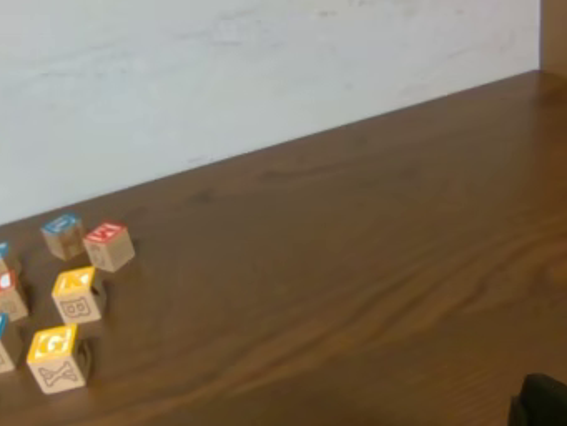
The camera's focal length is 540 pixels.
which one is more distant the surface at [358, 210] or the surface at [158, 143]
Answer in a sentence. Of the surface at [358, 210] and the surface at [158, 143], the one sitting further away is the surface at [158, 143].
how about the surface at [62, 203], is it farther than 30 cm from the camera Yep
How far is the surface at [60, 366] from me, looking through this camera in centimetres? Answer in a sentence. The distance between the lens and the surface at [60, 366] is 32.9 cm.
